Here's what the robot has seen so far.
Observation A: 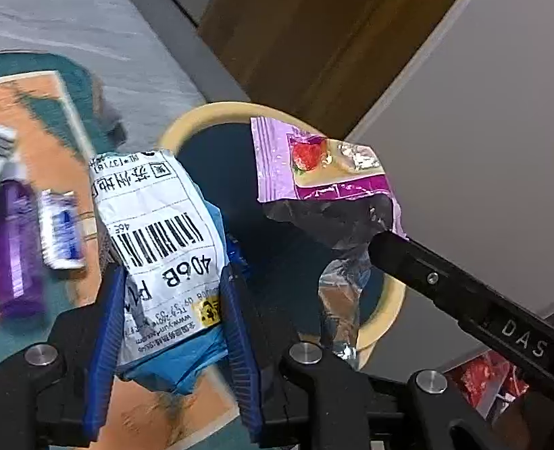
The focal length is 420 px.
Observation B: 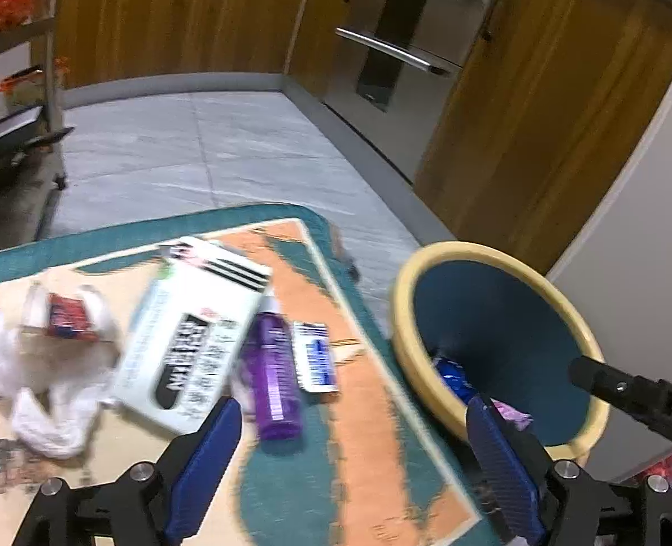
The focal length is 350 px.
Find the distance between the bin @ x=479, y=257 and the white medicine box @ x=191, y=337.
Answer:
Just about 31.3 centimeters.
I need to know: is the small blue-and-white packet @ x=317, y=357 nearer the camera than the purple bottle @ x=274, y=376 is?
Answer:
Nope
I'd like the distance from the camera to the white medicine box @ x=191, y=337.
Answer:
About 20.6 centimeters.
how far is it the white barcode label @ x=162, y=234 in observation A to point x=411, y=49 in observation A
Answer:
Best guess: 50.3 centimeters.
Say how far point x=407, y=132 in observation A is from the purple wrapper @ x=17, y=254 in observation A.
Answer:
roughly 39.3 centimeters
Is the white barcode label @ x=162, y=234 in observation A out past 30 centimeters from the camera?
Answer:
Nope
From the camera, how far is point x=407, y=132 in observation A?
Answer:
I'd say 43.7 centimeters.
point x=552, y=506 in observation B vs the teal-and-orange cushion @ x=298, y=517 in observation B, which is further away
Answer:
That's the teal-and-orange cushion @ x=298, y=517 in observation B.
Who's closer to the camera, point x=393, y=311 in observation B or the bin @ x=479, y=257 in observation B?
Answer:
Point x=393, y=311 in observation B is closest.
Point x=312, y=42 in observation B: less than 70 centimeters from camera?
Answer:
Nope
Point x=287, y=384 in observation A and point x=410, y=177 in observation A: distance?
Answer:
Close to 40.6 centimeters.
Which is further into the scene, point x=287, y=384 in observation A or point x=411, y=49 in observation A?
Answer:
point x=411, y=49 in observation A
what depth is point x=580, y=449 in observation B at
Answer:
It's 20.6 centimeters away.
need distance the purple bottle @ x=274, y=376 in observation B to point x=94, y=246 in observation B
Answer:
The distance is about 23.2 centimeters.
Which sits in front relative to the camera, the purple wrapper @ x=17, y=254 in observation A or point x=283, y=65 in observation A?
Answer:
the purple wrapper @ x=17, y=254 in observation A
